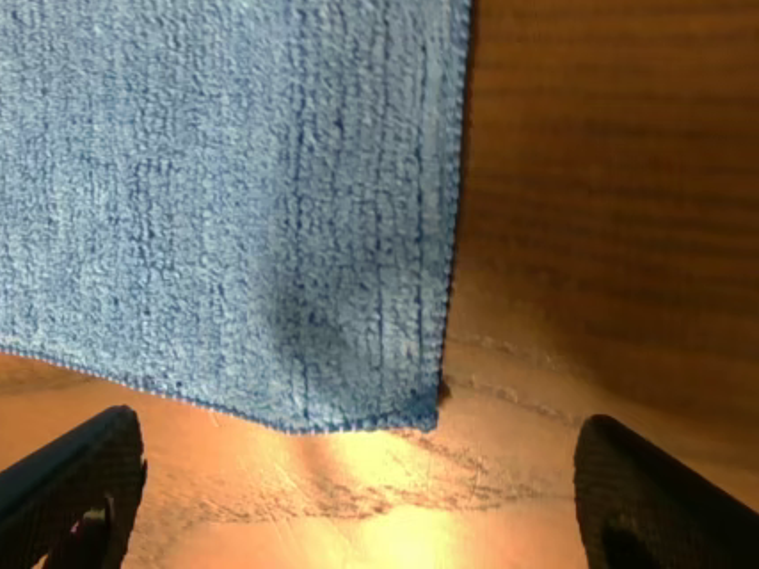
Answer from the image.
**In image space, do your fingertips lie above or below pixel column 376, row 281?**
below

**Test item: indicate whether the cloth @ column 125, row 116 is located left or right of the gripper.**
left

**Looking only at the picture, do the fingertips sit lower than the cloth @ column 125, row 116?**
yes

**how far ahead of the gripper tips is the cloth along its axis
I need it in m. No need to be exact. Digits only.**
0.07

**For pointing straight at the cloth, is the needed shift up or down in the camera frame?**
up

